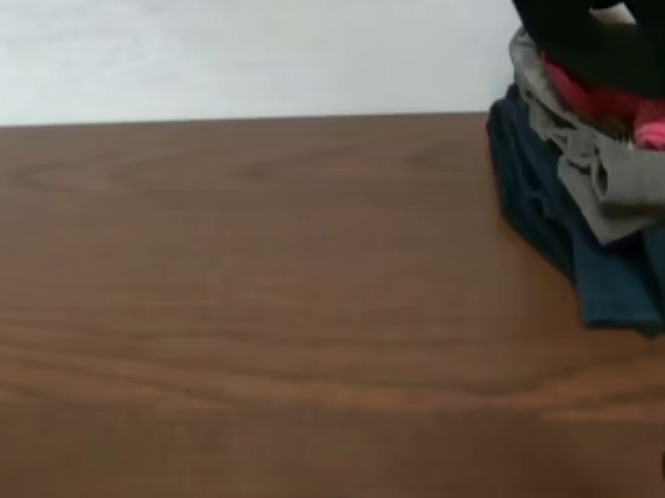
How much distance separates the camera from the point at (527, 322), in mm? 376 mm
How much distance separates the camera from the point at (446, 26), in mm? 566 mm
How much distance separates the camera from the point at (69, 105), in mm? 646 mm
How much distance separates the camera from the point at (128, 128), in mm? 636 mm
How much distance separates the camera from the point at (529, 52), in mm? 473 mm
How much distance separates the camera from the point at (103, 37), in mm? 603 mm
